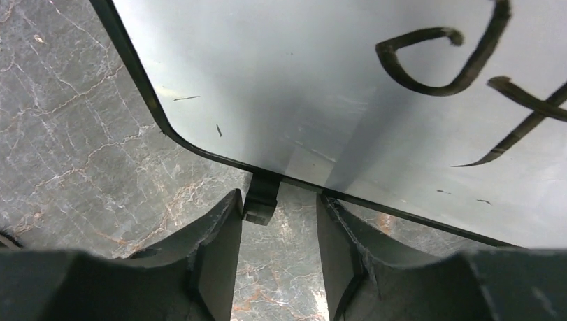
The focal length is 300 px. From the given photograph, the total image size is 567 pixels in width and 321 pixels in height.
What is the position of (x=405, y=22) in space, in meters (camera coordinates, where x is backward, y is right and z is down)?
(-0.062, 0.025, -0.029)

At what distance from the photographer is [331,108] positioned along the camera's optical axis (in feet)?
0.29

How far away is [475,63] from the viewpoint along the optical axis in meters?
0.07

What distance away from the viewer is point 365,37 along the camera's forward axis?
6.7 centimetres

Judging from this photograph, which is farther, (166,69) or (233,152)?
(233,152)

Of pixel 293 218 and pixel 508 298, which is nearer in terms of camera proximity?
pixel 508 298

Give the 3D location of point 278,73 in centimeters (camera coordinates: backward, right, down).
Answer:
(-8.2, -0.1, -2.4)

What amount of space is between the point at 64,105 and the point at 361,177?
0.16 m

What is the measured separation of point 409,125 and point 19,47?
19.3 centimetres

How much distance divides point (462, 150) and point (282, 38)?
0.06 meters

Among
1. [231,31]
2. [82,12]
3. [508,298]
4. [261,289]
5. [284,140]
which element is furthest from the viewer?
[261,289]

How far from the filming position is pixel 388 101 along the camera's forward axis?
82mm

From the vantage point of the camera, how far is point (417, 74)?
0.238 feet

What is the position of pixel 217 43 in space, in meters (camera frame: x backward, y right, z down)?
(-0.078, -0.017, -0.030)

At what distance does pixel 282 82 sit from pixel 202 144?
54 mm

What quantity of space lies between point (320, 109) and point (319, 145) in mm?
20

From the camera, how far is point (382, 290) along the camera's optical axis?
0.05m

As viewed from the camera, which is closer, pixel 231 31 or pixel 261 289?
pixel 231 31

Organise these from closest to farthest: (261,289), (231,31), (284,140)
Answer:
(231,31)
(284,140)
(261,289)

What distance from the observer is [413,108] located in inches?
3.21

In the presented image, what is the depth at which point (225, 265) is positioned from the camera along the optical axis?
9.4cm

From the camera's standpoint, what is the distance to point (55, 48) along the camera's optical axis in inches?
6.05
